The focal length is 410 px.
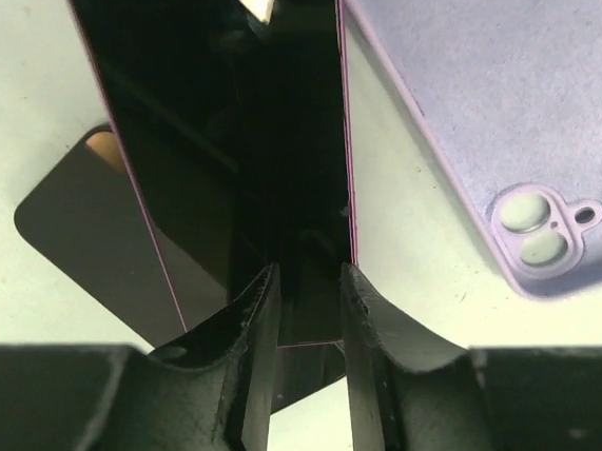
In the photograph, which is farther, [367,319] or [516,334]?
[516,334]

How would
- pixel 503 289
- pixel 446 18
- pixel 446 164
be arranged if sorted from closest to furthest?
pixel 446 18 → pixel 446 164 → pixel 503 289

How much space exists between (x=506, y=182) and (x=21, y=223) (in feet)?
0.613

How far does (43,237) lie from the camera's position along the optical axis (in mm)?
171

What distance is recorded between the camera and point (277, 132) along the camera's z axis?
12.2 cm

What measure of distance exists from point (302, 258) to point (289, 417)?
111 millimetres

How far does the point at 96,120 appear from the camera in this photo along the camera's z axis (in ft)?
0.491

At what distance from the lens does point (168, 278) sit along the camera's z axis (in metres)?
0.163

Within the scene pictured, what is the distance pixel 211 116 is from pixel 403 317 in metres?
0.077

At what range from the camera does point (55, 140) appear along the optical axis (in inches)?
6.14

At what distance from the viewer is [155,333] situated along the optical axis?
18.9cm

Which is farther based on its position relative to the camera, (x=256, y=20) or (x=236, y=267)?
(x=236, y=267)

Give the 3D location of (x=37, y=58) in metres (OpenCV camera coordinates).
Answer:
(-0.090, -0.057, 0.142)

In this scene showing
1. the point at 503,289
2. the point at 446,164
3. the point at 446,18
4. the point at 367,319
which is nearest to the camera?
the point at 367,319

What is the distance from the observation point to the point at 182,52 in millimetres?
111

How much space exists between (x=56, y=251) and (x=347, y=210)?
0.124m

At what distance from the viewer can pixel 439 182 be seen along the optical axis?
141mm

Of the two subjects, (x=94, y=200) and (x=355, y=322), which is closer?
(x=355, y=322)

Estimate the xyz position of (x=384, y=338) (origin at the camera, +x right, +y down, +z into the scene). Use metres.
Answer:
(0.017, 0.023, 0.083)

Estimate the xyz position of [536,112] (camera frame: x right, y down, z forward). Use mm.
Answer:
(74, -35, 125)

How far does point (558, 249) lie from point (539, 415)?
0.451 ft

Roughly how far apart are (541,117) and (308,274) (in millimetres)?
91

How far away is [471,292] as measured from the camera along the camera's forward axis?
16.1 centimetres
